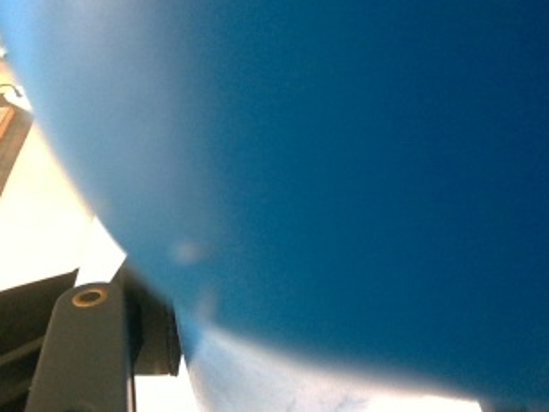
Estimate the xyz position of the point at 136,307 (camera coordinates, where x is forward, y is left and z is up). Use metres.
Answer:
(0.082, 0.030, -0.022)

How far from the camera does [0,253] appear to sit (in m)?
1.103

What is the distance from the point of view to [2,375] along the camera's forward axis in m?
0.065

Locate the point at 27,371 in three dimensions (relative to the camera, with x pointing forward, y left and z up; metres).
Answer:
(0.067, 0.045, -0.030)

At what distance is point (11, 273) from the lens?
3.480 ft

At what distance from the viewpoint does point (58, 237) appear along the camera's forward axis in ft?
3.768

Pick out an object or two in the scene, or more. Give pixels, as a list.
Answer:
- blue bottle wall [371,171]

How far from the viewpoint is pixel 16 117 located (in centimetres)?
150.5

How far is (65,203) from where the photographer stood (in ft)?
4.045

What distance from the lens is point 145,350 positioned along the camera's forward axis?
85mm

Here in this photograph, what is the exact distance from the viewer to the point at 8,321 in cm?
37.3
